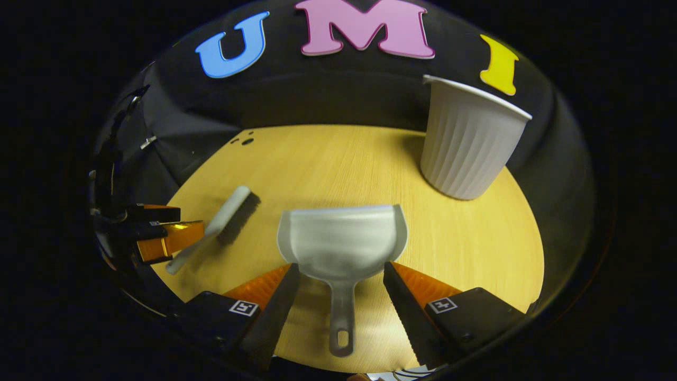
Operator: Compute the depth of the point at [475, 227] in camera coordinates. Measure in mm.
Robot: 234 mm
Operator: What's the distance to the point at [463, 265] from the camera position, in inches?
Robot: 7.6 in
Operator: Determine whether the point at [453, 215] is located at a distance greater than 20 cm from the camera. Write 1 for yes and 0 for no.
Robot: 1
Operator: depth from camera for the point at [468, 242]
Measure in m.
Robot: 0.217 m
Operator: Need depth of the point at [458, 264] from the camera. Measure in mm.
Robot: 196 mm
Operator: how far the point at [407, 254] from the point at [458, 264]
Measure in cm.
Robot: 9.5 cm
